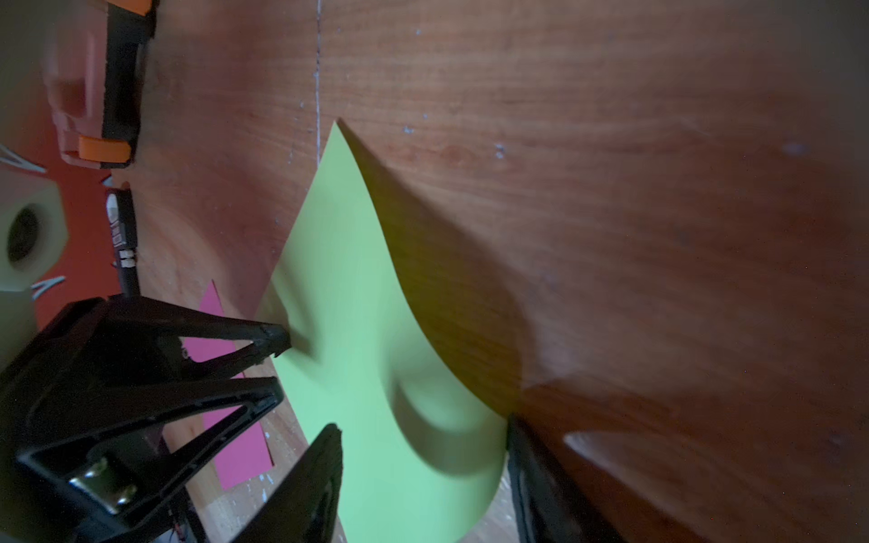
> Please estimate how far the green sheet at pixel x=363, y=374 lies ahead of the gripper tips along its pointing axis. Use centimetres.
approximately 4.1 centimetres
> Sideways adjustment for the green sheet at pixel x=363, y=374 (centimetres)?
3.0 centimetres left
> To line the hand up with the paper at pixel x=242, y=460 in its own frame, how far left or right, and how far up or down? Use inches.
6.3 inches left; 6.6 inches down
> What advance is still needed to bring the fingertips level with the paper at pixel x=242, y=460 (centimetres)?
approximately 10.0 centimetres
